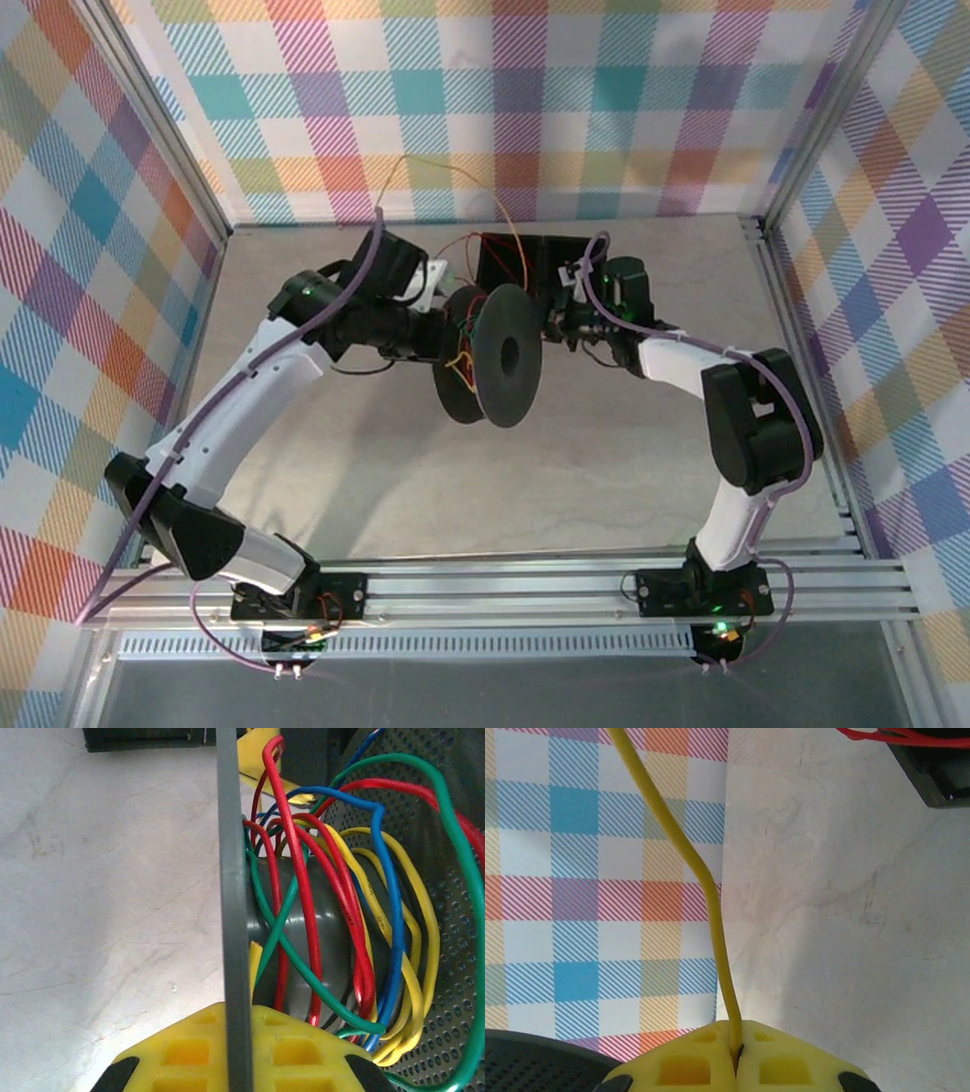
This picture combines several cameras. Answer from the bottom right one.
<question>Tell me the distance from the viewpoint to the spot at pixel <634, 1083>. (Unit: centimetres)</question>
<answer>about 6 cm</answer>
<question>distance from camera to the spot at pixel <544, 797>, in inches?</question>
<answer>about 25 in</answer>
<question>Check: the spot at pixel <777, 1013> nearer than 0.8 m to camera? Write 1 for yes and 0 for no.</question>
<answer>1</answer>
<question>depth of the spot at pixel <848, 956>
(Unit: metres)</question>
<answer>about 0.30 m</answer>
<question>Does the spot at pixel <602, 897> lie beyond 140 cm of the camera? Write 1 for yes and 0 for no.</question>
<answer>0</answer>
